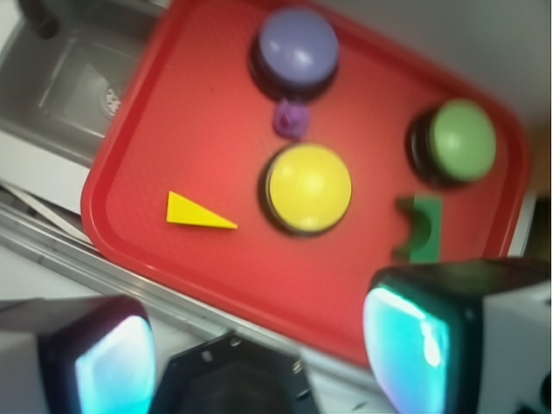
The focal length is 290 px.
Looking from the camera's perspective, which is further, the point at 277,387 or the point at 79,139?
the point at 79,139

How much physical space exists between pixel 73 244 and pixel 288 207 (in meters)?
0.197

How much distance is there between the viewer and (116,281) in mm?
249

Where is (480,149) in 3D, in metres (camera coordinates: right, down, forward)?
(0.207, -0.058, 0.255)

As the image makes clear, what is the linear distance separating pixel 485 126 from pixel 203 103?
10.71 inches

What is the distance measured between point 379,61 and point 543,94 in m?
0.179

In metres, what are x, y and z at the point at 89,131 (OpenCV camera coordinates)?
(-0.183, -0.084, 0.291)

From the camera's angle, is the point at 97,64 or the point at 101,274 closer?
the point at 101,274

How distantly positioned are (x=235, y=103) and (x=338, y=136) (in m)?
0.105

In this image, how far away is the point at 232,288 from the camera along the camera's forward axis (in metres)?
0.266

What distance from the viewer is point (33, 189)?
0.857 ft

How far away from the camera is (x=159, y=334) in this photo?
25.4 cm

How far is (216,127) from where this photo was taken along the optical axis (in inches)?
10.67

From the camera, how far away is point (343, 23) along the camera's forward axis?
27.4 cm

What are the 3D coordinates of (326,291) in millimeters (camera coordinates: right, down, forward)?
(62, 77, 271)

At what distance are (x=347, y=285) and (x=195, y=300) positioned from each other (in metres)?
0.144

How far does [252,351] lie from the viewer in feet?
0.812

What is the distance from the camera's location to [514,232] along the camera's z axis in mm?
293

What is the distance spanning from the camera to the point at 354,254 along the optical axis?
0.275 meters

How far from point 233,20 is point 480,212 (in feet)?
1.064
